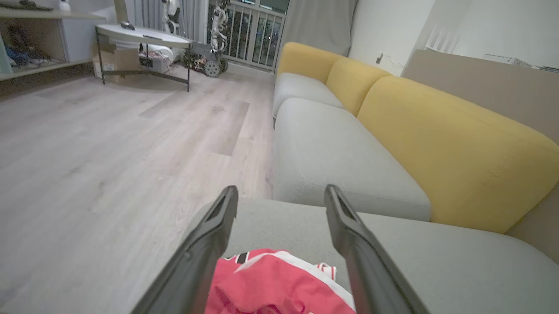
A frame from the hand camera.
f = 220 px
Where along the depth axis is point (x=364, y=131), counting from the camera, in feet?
Roughly 4ft

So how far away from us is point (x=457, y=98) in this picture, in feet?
Roughly 3ft

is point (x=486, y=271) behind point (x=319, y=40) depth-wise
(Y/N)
N

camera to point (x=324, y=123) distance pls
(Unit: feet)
Roughly 4ft

